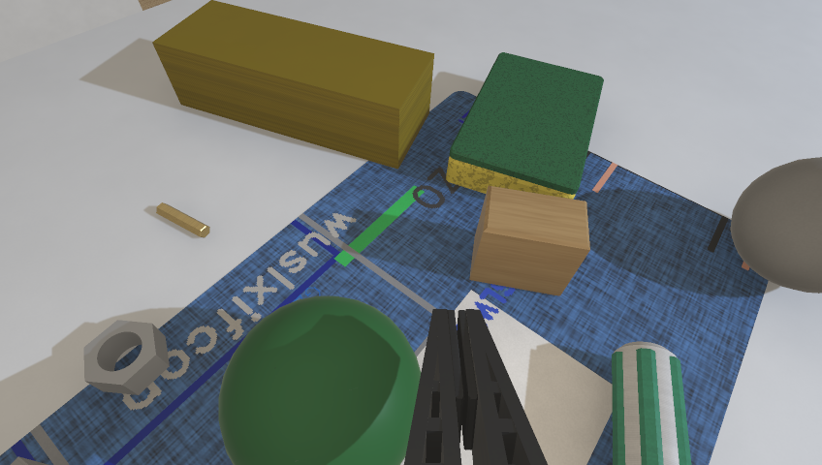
what correction lines the end effector up with the nut at (114, 347)? horizontal and vertical
left by 0.137m / down by 0.048m
Could you tell me how far to the left or right the driver bit at (182, 220) is from the fingers?
left by 0.132m
How far are the gripper fingertips from the block at (300, 79)?
approx. 0.177m
To grab the ball at (783, 225), do I steer left or right?
right
Aligning with the ball at (320, 387). Lateral correction? Vertical correction?
left by 0.036m / down by 0.012m
The block at (529, 240) closer than 0.1m to the fingertips?
yes
